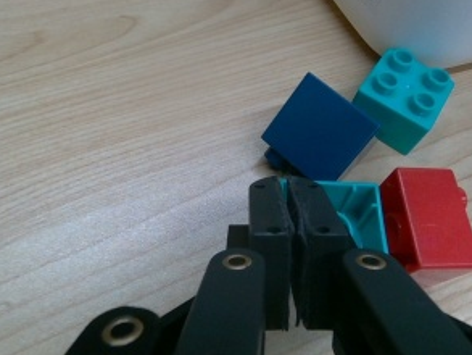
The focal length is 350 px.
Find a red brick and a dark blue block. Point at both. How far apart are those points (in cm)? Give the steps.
Red brick: pixel (429, 225), depth: about 10.0 cm
Dark blue block: pixel (318, 128), depth: about 12.1 cm
Gap in the image plane: about 4.2 cm
Depth gap = 12.1 - 10.0 = 2.1 cm
Total distance = sqrt(gap in the image plane^2 + depth gap^2) = sqrt(4.2^2 + 2.1^2) = 4.7 cm
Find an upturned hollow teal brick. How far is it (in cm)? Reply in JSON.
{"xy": [356, 212], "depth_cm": 10.0}
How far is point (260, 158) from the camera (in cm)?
14.1
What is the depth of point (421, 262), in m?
0.10
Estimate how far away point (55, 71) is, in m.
0.15
